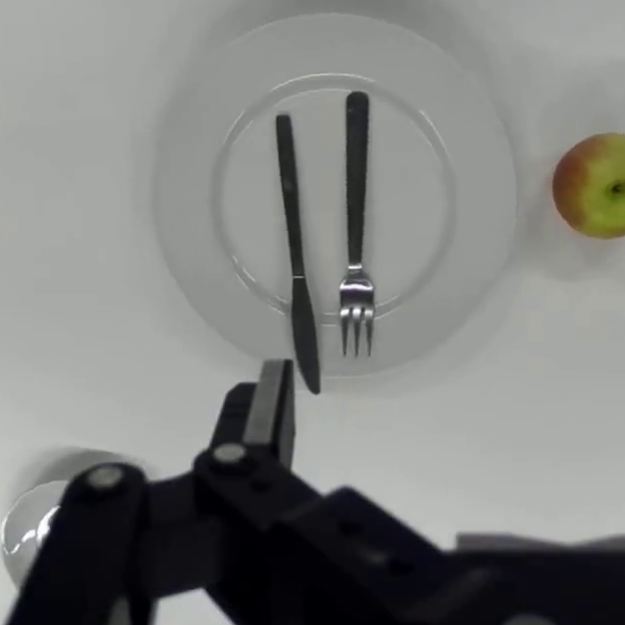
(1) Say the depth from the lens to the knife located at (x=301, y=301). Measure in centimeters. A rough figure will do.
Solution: 50 centimeters
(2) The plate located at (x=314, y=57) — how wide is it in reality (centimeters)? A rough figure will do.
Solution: 26 centimeters
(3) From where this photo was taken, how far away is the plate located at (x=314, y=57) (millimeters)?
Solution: 462 millimeters
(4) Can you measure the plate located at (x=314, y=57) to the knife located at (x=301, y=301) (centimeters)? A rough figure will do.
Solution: 17 centimeters
